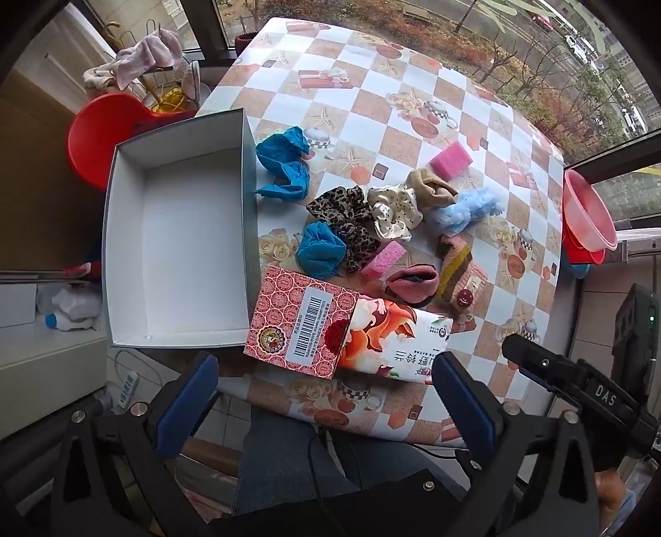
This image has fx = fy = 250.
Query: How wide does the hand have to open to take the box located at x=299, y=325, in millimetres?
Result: Around 76 mm across.
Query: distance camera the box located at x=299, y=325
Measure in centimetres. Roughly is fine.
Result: It's about 20 cm away.
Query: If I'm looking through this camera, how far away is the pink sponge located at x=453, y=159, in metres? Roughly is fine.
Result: Estimated at 0.34 m.
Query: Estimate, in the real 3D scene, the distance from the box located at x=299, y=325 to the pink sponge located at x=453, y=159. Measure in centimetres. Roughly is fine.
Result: roughly 36 cm
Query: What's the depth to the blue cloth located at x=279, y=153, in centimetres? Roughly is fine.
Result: The depth is 32 cm.
